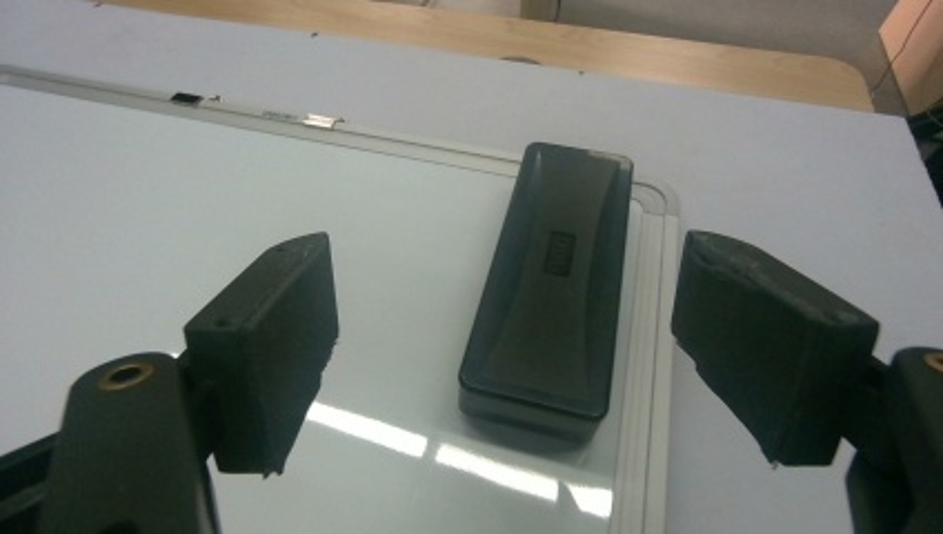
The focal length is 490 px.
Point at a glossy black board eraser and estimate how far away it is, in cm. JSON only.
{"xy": [534, 374], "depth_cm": 16.4}
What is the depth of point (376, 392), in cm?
19.2
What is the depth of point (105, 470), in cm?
5.1
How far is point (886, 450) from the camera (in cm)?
6.5
